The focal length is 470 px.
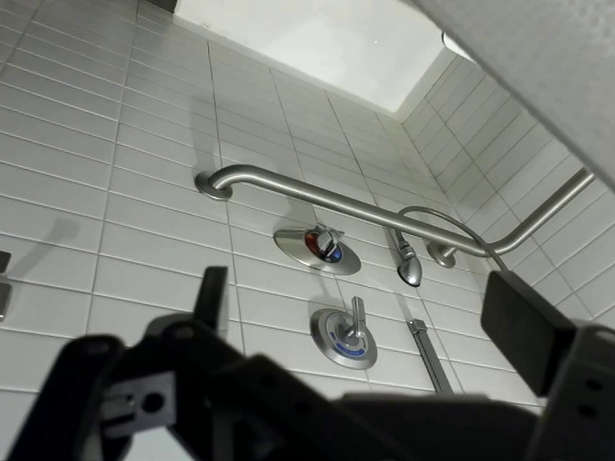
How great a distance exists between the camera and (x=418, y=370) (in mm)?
886

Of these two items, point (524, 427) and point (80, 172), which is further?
point (80, 172)

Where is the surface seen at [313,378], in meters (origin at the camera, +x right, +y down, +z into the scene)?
(0.009, 0.232, 0.739)

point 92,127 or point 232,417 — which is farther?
point 92,127

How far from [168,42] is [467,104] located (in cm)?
96.8

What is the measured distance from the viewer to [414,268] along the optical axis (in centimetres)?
109.3

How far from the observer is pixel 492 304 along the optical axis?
161 millimetres

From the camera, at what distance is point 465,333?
105.7 centimetres

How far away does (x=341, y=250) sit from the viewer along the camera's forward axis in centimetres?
100.2

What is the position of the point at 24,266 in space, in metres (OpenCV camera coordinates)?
(-0.382, 0.049, 0.609)

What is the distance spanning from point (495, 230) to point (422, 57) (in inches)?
28.98

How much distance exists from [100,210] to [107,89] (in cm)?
38.4

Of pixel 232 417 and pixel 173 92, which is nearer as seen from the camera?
pixel 232 417

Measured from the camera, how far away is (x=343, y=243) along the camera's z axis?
1.039m

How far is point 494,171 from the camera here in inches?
56.22

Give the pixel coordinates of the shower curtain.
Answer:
(586, 84)

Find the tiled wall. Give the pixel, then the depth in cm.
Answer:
[163, 225], 79.8 cm

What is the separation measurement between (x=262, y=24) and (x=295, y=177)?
0.685 metres

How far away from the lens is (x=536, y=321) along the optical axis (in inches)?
5.32

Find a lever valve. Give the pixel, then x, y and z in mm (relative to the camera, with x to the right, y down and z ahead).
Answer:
(344,340), at (62, 189, 811)
